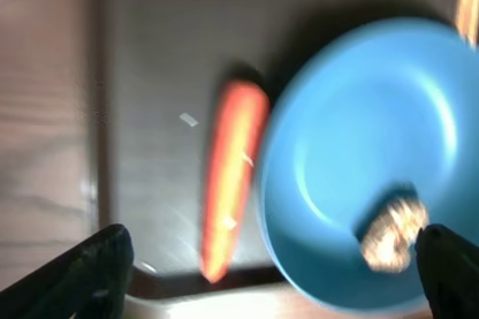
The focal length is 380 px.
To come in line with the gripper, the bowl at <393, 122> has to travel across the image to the left.
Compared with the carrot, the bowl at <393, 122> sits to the right in the photo.
